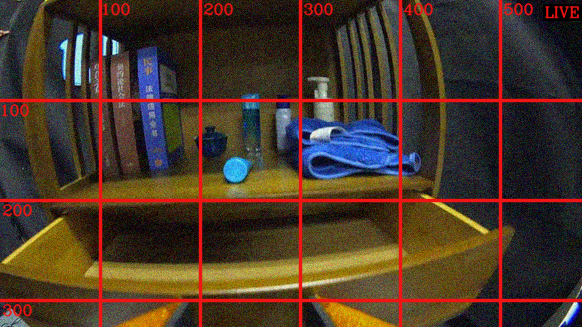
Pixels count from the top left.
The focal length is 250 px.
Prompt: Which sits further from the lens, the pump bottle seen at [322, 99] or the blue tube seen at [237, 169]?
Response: the pump bottle

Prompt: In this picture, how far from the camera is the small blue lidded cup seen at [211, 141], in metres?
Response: around 0.480 m

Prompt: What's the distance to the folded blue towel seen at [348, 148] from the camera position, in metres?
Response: around 0.325 m

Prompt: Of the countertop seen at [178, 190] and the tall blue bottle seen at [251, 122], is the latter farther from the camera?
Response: yep

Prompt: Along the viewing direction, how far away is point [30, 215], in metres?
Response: around 0.699 m

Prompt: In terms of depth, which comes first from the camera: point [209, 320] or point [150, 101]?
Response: point [209, 320]

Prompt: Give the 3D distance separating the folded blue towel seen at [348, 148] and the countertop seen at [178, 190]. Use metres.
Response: around 0.224 m

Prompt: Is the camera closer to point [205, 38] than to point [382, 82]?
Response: nope

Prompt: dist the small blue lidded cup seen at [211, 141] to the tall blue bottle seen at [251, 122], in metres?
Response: around 0.100 m

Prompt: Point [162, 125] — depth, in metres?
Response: around 0.409 m

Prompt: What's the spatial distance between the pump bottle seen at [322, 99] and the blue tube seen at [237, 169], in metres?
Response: around 0.318 m

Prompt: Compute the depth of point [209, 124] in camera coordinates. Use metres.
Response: around 0.619 m

